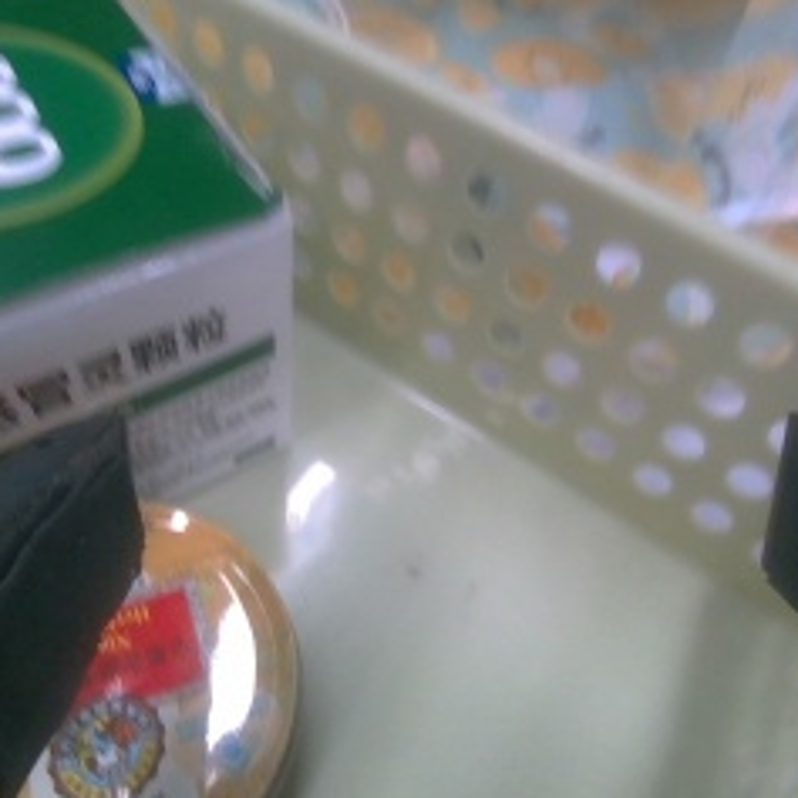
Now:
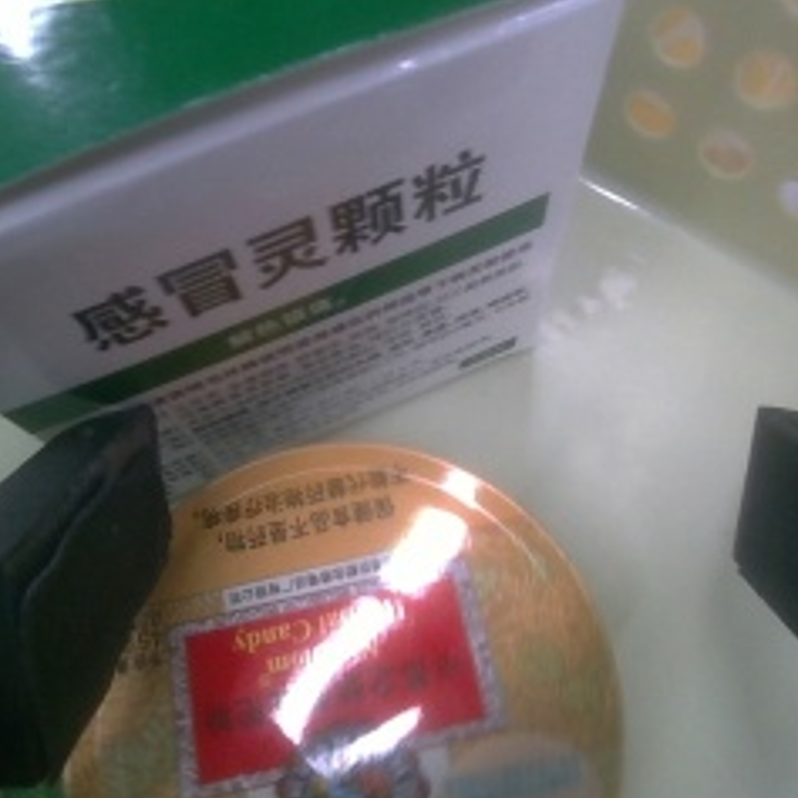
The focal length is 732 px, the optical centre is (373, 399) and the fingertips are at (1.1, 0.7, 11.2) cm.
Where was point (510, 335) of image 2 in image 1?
[267, 434]
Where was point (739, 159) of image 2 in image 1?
[395, 320]
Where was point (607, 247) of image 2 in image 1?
[326, 375]
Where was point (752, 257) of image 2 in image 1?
[419, 386]
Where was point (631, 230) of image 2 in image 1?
[338, 362]
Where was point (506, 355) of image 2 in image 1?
[271, 453]
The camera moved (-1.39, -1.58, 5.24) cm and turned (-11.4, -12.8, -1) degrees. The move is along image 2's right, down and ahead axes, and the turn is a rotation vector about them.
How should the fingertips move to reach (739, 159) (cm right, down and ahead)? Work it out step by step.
Match in image 1: (395, 320)
Lens distortion: small
Without the rotation = (395, 320) rotated by (11.4, 12.8, 1) degrees = (571, 163)
Parallax in x = 571 − 739 = -168 px
Pixels from centre = 571 − 373 = 198 px
Depth = (focal length × move right − pixels from centre × move ahead) ÷ parallax = (732 × (-1.39) − 198 × 5.24) ÷ (-168) = (-1017.48 − 1037.52) ÷ (-168) = -2055 ÷ (-168) = 12.2 cm
Right of the camera = (x − centre x) × depth ÷ focal length = (739 − 373) × 12.2 ÷ 732 = 6.1 cm
Down from the camera = (y − centre y) × depth ÷ focal length = (159 − 399) × 12.2 ÷ 732 = -4.0 cm
From the fingertips = (right, down, depth) − fingertips = (6.1, -4.0, 12.2) − (1.1, 0.7, 11.2) = (5.0, -4.7, 1.0) cm
Would closing now pinch that exact spot? no
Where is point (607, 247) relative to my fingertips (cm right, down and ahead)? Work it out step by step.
Match in image 1: (326, 375)
Lens distortion: small
Without the rotation = (326, 375) rotated by (11.4, 12.8, 1) degrees = (494, 225)
Parallax in x = 494 − 607 = -113 px
Pixels from centre = 494 − 373 = 121 px
Depth = (focal length × move right − pixels from centre × move ahead) ÷ parallax = (732 × (-1.39) − 121 × 5.24) ÷ (-113) = (-1017.48 − 634.04) ÷ (-113) = -1651.52 ÷ (-113) = 14.6 cm
Right of the camera = (x − centre x) × depth ÷ focal length = (607 − 373) × 14.6 ÷ 732 = 4.7 cm
Down from the camera = (y − centre y) × depth ÷ focal length = (247 − 399) × 14.6 ÷ 732 = -3.0 cm
From the fingertips = (right, down, depth) − fingertips = (4.7, -3.0, 14.6) − (1.1, 0.7, 11.2) = (3.6, -3.7, 3.4) cm
Would closing now pinch that exact spot? no
